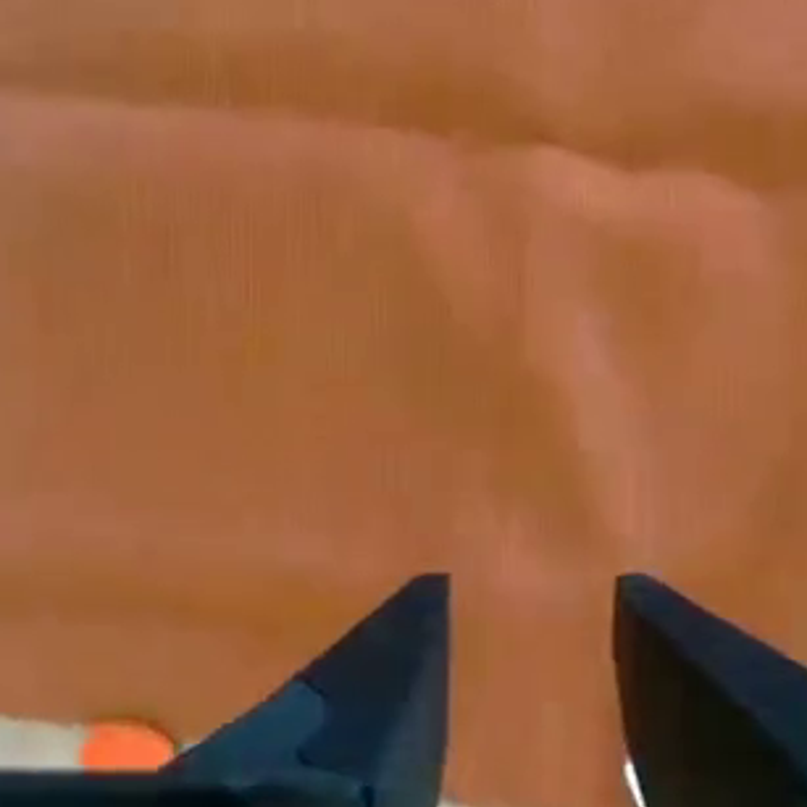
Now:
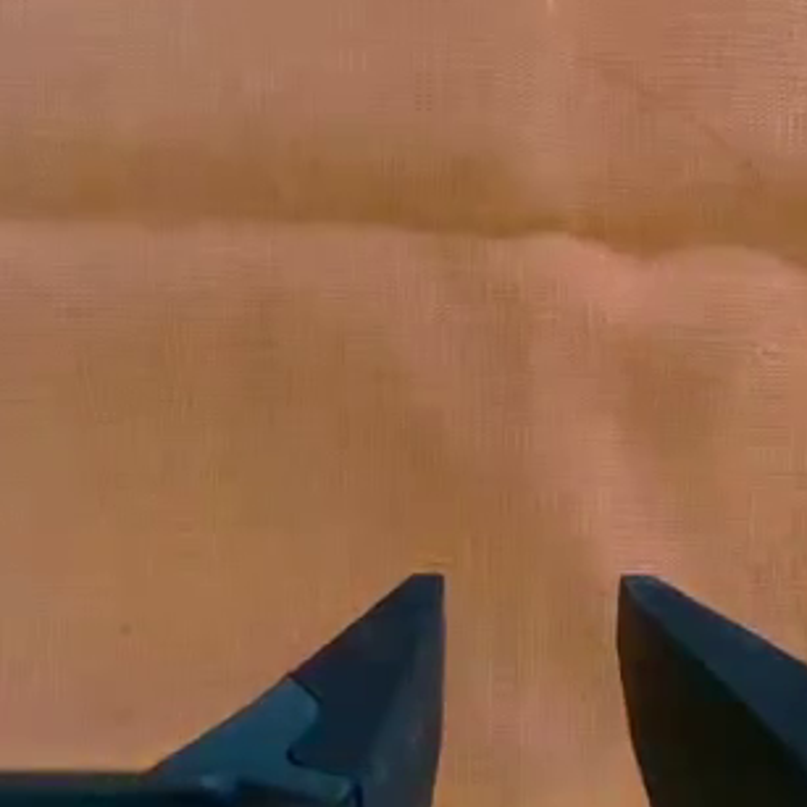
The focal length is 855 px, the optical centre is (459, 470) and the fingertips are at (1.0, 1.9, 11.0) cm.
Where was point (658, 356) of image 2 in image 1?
[633, 265]
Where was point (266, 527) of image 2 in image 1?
[306, 397]
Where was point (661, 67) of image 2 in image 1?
out of view
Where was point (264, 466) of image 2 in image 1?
[307, 342]
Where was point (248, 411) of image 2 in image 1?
[298, 292]
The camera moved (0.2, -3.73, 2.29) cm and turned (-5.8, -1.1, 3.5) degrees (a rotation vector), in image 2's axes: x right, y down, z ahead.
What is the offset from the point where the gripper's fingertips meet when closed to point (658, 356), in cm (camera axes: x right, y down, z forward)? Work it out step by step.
In image 1: (633, 265)
Lens distortion: small
With the camera's turn undone = (633, 265) rotated by (5.8, 1.1, -3.5) degrees = (640, 159)
Parallax in y = 159 − 356 = -197 px
Pixels from centre = 159 − 470 = -311 px
Depth = (focal length × move down − pixels from centre × move ahead) / parallax = (855 × (-3.73) − (-311) × 2.29) / (-197) = (-3189.15 − (-712.19)) / (-197) = -2476.96 / (-197) = 12.6 cm
Right of the camera = (x − centre x) × depth / focal length = (658 − 459) × 12.6 / 855 = 2.9 cm
Down from the camera = (y − centre y) × depth / focal length = (356 − 470) × 12.6 / 855 = -1.7 cm
Offset = (right, down, depth) − fingertips = (2.9, -1.7, 12.6) − (1.0, 1.9, 11.0) = (1.9, -3.6, 1.6) cm
Between the fingers? no
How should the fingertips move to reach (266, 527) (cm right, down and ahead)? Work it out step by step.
In image 1: (306, 397)
Lens distortion: small
With the camera's turn undone = (306, 397) rotated by (5.8, 1.1, -3.5) degrees = (314, 318)
Parallax in y = 318 − 527 = -209 px
Pixels from centre = 318 − 470 = -152 px
Depth = (focal length × move down − pixels from centre × move ahead) / parallax = (855 × (-3.73) − (-152) × 2.29) / (-209) = (-3189.15 − (-348.08)) / (-209) = -2841.07 / (-209) = 13.6 cm
Right of the camera = (x − centre x) × depth / focal length = (266 − 459) × 13.6 / 855 = -3.1 cm
Down from the camera = (y − centre y) × depth / focal length = (527 − 470) × 13.6 / 855 = 0.9 cm
Offset = (right, down, depth) − fingertips = (-3.1, 0.9, 13.6) − (1.0, 1.9, 11.0) = (-4.1, -1.0, 2.6) cm
Between the fingers? no
